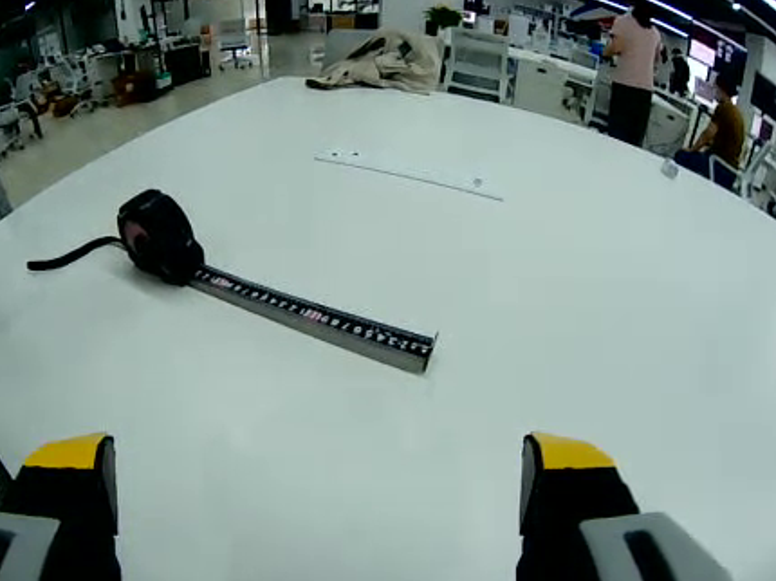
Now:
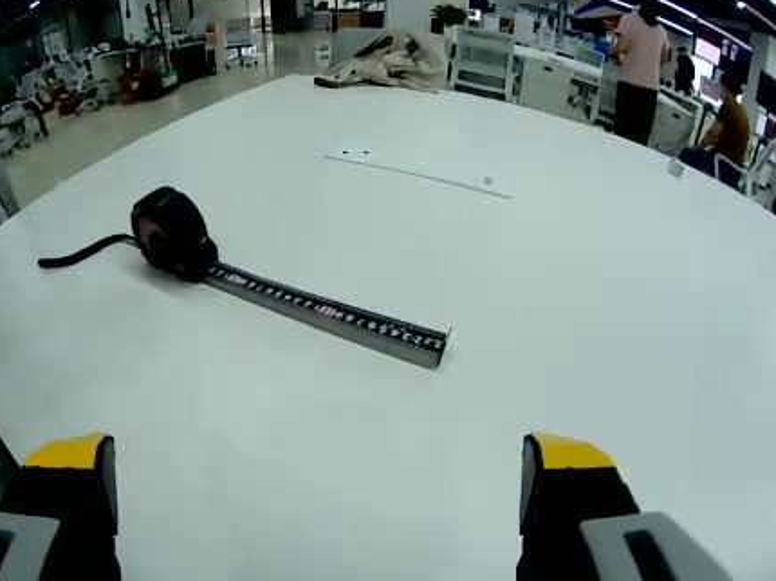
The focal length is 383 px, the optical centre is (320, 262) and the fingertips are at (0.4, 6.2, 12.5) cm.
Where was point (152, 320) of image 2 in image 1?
[139, 323]
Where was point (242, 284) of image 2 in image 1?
[228, 287]
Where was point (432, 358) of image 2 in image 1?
[419, 363]
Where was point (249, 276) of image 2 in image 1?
[235, 280]
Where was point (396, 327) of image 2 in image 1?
[381, 331]
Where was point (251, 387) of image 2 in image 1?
[236, 390]
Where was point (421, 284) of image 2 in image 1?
[408, 287]
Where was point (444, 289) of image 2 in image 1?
[432, 292]
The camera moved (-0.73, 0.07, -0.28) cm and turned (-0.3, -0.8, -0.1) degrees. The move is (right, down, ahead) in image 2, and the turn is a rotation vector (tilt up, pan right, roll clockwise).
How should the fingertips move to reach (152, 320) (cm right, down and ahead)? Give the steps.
Same point in image 1: (139, 323)
Lens distortion: too large to triangulate
Depth by eye ~ 33.4 cm
Right of the camera ~ -15.8 cm
Down from the camera ~ 5.5 cm
From the fingertips = (right, down, depth) - fingertips = (-15.8, 5.5, 33.4) - (0.4, 6.2, 12.5) = (-16.2, -0.7, 20.9) cm
Is that point where the fingertips would close? no
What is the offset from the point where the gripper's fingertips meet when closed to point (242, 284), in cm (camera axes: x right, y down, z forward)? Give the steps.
Same point in image 1: (228, 287)
Lens distortion: small
Without the rotation = (228, 287) rotated by (0.3, 0.8, 0.1) degrees = (234, 285)
Disparity in x = 234 - 242 = -8 px, too small to triangulate
Depth by eye ~ 35.7 cm
Right of the camera = (x - centre x) * depth / focal length = (242 - 320) * 35.7 / 383 = -7.3 cm
Down from the camera = (y - centre y) * depth / focal length = (284 - 262) * 35.7 / 383 = 2.1 cm
From the fingertips = (right, down, depth) - fingertips = (-7.3, 2.1, 35.7) - (0.4, 6.2, 12.5) = (-7.7, -4.1, 23.2) cm
Is that point where the fingertips would close? no
